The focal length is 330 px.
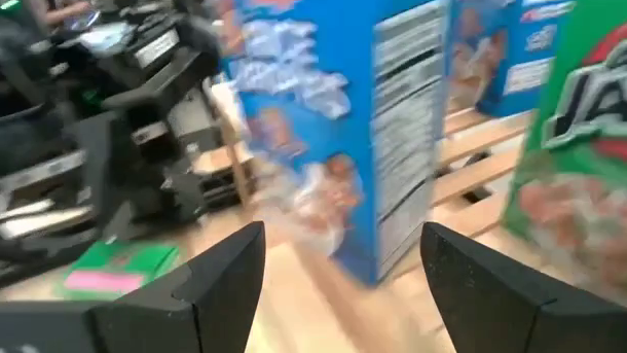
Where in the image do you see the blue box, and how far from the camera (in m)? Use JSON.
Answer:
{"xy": [368, 127], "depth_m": 0.090}

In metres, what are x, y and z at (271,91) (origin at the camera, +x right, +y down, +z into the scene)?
(-0.014, -0.030, 0.116)

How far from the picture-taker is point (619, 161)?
0.329ft

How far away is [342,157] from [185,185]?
1.332 ft

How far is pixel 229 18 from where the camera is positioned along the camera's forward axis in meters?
0.114

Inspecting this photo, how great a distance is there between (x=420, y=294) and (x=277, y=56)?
0.105 m

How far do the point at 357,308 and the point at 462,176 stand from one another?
104 mm

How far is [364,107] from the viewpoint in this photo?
88 millimetres

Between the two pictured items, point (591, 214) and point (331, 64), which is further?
point (591, 214)

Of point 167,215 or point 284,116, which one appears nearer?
point 284,116

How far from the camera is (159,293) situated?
61 millimetres

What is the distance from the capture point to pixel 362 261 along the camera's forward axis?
12.9 cm

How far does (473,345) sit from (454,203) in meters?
0.107

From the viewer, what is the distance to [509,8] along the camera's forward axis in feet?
0.661

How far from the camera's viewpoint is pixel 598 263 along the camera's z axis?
116 millimetres

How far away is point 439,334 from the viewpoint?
117mm

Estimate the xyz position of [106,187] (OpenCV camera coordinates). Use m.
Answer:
(-0.132, 0.007, 0.210)

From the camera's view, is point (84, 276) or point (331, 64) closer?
point (331, 64)
